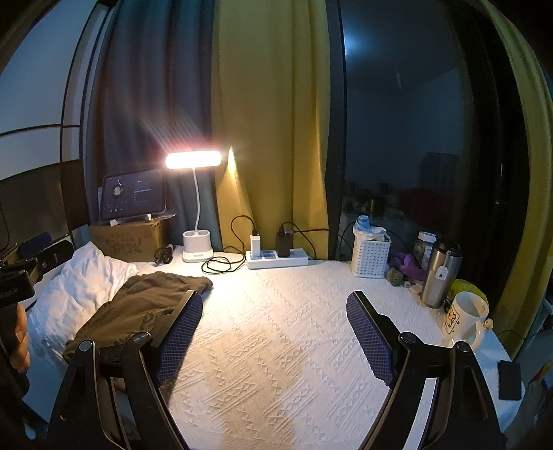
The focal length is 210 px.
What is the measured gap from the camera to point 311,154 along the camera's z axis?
52.1cm

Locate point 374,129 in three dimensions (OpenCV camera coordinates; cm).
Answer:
(32.2, -34.4, 57.2)

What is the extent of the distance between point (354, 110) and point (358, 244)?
416 mm

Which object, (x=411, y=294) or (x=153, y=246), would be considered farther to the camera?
(x=153, y=246)

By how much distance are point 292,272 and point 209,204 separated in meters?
0.329

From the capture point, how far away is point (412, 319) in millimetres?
381

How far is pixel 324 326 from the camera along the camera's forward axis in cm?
39.9

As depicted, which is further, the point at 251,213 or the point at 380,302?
the point at 251,213

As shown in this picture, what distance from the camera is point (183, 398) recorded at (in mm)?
231

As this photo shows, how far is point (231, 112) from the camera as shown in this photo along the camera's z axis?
48.0 cm

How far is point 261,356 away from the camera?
0.331 metres

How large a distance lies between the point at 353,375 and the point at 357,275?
0.333 m

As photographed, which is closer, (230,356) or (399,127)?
(230,356)

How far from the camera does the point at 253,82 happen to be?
0.459 metres

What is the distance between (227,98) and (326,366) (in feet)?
2.078

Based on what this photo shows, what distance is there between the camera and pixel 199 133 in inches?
21.01

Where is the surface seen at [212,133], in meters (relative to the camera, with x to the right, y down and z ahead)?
(-0.177, -0.292, 0.536)

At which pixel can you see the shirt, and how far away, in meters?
[138,305], 0.382 meters
